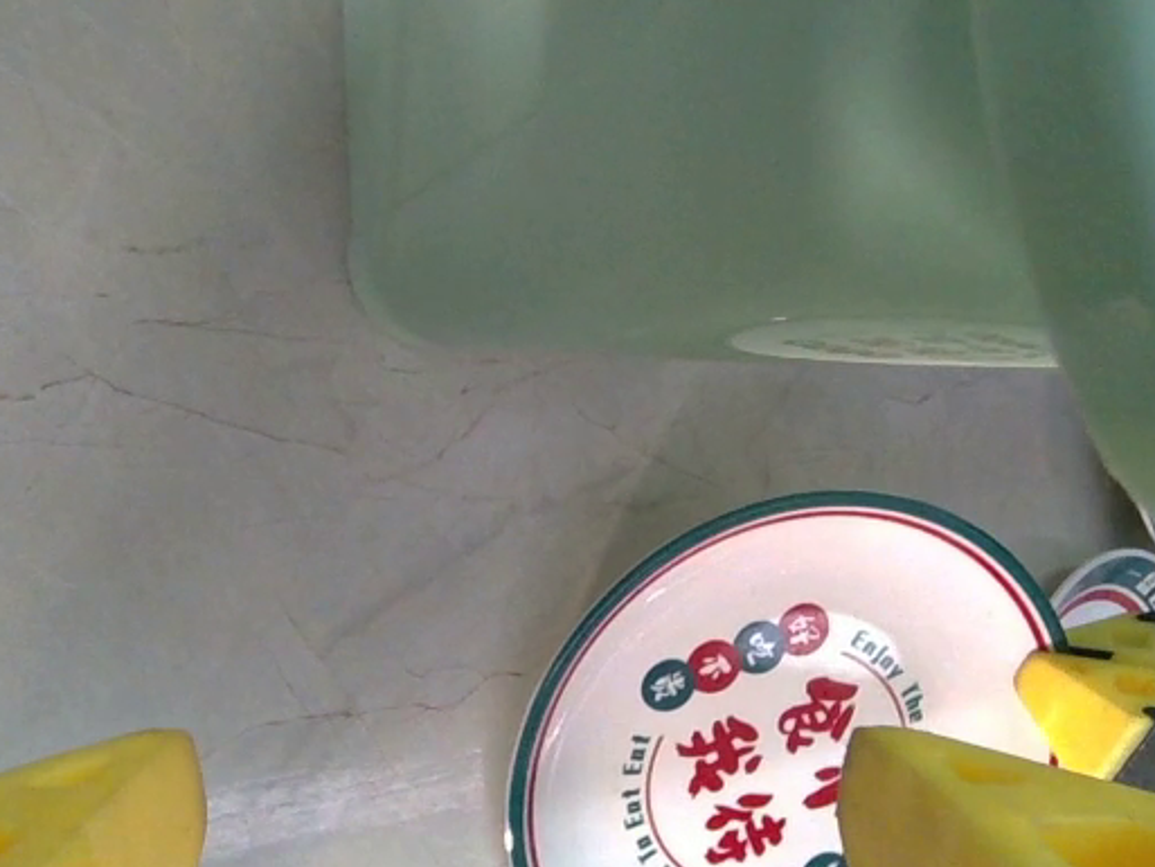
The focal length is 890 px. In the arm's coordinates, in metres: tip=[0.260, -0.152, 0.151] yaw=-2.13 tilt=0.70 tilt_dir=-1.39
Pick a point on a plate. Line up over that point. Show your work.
Plate: pixel (674, 843)
Where the gripper would land: (215, 593)
Gap right in the image: about 0.134 m
Gap up in the image: about -0.088 m
Image right, in the arm's axes = (cos(yaw), sin(yaw)) = (cos(-2.13), sin(-2.13)) = (-0.531, -0.848)
Image up, in the arm's axes = (-sin(yaw), cos(yaw)) = (0.848, -0.531)
Move = gap right * image right + gap up * image up = 0.134 * (-0.531, -0.848) + (-0.088) * (0.848, -0.531) = (-0.146, -0.067) m
Goal = tip + move = (0.260, -0.152) + (-0.146, -0.067) = (0.114, -0.219) m
Distance to move = sqrt((-0.146)^2 + (-0.067)^2) = 0.161 m
Lined up before the move (within 0.02 m)? 0.161 >= 0.02, so no
